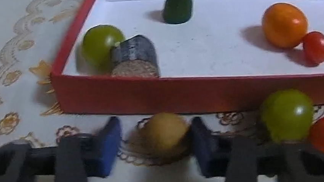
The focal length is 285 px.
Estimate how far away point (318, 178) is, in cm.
6.3
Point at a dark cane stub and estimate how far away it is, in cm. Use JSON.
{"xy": [135, 56], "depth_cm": 17.9}
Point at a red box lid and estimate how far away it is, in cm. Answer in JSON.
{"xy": [241, 93], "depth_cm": 16.8}
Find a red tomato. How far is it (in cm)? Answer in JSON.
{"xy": [316, 47], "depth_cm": 21.2}
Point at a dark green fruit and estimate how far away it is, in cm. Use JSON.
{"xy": [178, 3], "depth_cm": 26.9}
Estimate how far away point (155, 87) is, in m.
0.167
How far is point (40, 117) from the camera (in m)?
0.180
